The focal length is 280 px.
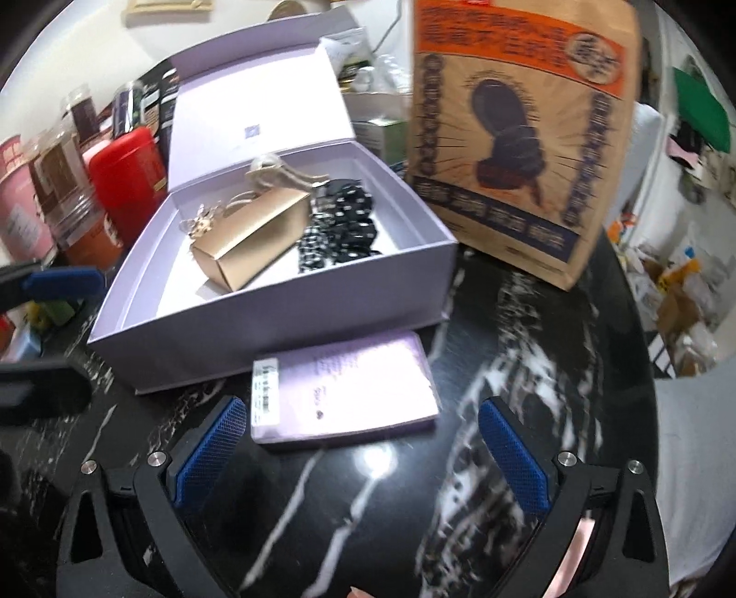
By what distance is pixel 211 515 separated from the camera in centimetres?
10.2

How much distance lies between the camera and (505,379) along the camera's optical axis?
143mm

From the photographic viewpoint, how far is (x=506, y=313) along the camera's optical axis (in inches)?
6.83

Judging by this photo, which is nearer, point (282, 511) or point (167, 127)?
point (282, 511)

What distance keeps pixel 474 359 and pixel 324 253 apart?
0.123 metres

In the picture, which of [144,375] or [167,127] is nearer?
[144,375]

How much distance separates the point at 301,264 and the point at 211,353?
84 millimetres

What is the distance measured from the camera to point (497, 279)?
0.194 meters

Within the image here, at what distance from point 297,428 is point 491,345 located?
119 millimetres

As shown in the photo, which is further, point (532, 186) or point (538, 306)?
point (538, 306)

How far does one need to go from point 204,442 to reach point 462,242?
219mm

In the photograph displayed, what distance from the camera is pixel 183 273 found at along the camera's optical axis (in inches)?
9.05

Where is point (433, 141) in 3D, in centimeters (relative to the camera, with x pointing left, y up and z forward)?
(-5.2, 12.7, 17.6)

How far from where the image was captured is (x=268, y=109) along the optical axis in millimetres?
261

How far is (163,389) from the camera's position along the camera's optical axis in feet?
0.497

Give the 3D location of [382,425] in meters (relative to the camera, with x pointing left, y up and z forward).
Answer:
(-0.009, -0.049, 0.119)

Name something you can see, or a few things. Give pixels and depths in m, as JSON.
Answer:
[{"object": "gold carton", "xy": [250, 239], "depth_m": 0.192}, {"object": "lilac card box", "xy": [343, 396], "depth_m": 0.130}, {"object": "open lavender box", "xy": [284, 318], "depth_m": 0.138}]

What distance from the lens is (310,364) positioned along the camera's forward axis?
0.143 meters
